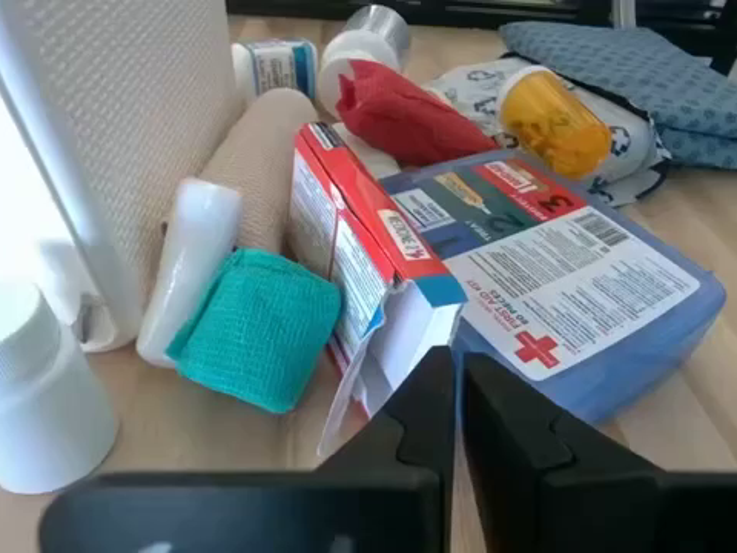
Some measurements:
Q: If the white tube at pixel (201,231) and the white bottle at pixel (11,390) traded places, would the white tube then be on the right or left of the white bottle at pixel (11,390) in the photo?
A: left
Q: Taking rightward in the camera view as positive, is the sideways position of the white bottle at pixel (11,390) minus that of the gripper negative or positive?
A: negative
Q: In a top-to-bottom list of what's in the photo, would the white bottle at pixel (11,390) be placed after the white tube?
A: yes
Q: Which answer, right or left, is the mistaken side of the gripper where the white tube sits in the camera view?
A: right
